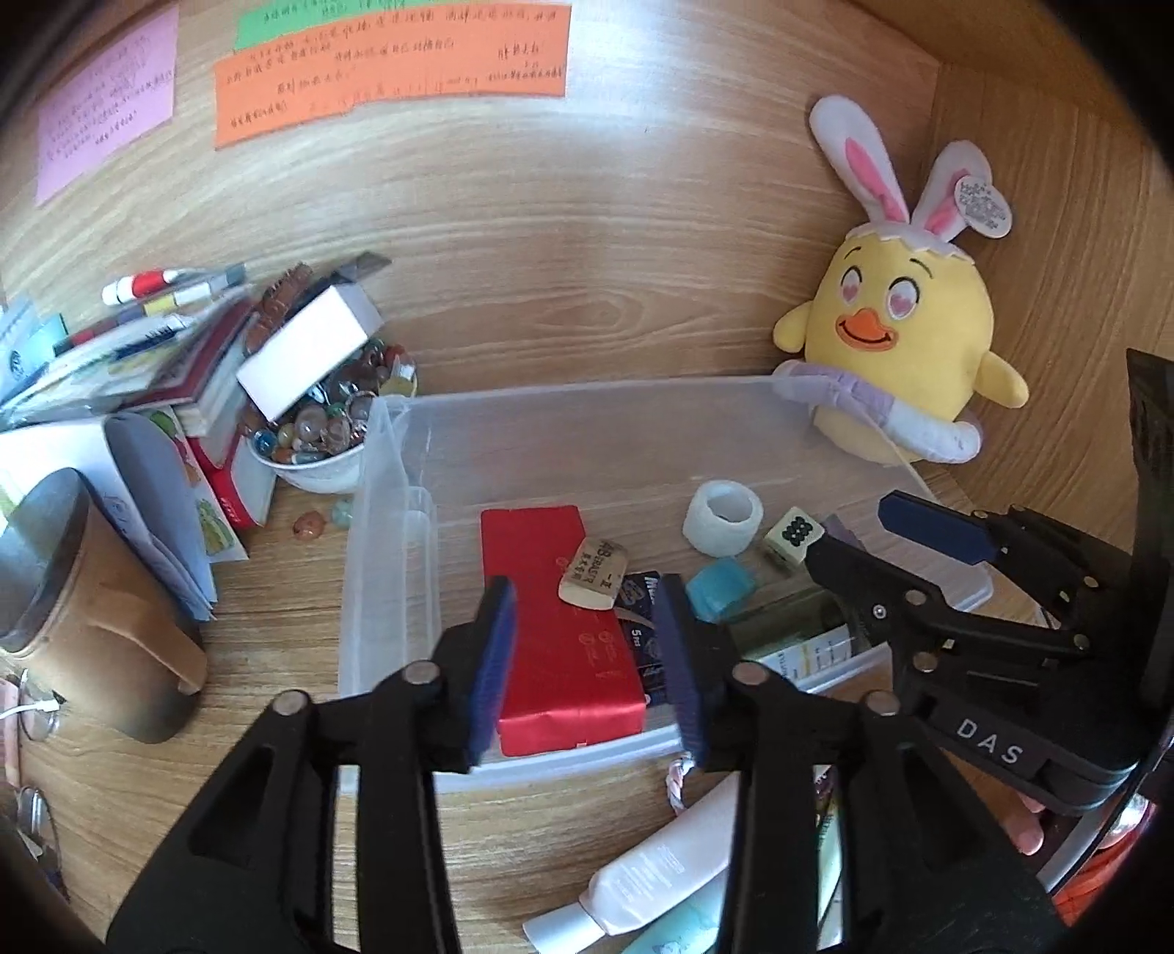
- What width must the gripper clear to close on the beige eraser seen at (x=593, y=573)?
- ~2.5cm
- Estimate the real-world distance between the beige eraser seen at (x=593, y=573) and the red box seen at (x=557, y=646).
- ~3.8cm
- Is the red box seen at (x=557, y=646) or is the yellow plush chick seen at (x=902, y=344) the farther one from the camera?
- The yellow plush chick
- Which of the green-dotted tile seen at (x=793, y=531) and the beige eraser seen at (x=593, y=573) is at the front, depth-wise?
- The beige eraser
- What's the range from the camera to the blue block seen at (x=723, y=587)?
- ~17.9cm
